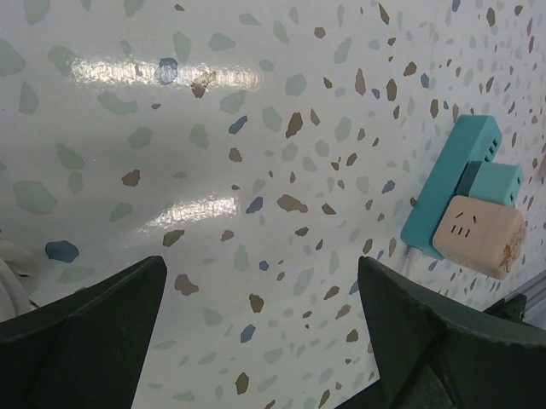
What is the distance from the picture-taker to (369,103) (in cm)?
28.2

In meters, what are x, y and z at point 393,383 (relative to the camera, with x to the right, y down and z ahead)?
(0.037, 0.056, 0.105)

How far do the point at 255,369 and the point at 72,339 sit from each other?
22.4cm

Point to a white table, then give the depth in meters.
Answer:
(213,129), 0.210 meters

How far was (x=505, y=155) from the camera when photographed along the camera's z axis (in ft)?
1.474

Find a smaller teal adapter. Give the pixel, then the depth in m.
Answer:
(496,184), 0.305 m

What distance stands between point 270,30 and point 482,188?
0.791ft

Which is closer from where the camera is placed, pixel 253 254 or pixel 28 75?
pixel 28 75

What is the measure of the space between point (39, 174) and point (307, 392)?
291mm

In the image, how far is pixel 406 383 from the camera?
0.311ft

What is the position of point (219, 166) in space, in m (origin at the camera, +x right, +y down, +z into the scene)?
(-0.038, -0.027, 0.218)

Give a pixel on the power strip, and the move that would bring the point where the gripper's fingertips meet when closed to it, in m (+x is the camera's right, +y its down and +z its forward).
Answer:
(447,184), offset (0.180, -0.048, 0.189)

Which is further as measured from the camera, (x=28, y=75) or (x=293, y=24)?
(x=293, y=24)

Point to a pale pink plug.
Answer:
[476, 238]

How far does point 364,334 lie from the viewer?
0.353 meters

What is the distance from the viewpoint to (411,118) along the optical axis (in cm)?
31.8

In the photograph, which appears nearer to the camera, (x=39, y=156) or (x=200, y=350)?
(x=39, y=156)

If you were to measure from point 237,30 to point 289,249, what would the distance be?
16.0cm

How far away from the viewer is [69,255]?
179 millimetres

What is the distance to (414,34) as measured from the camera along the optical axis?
0.295m

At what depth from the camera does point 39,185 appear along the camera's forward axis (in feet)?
0.541
